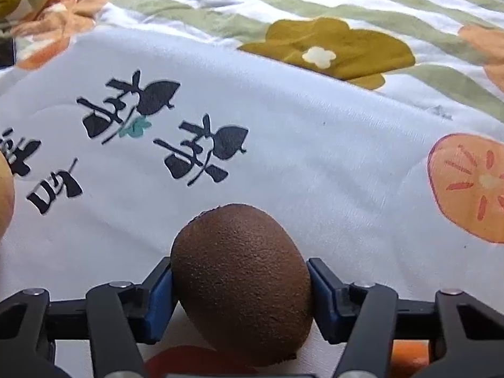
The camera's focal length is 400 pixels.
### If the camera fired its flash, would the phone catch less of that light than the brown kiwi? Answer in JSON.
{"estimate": "yes"}

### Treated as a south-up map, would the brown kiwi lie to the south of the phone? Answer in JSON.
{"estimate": "no"}

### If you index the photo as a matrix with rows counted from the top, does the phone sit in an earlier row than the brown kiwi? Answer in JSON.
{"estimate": "yes"}

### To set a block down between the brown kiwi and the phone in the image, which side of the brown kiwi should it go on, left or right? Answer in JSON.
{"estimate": "left"}

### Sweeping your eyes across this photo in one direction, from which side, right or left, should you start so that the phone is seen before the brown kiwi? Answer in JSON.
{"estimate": "left"}

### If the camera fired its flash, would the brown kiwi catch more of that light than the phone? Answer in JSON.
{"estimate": "yes"}

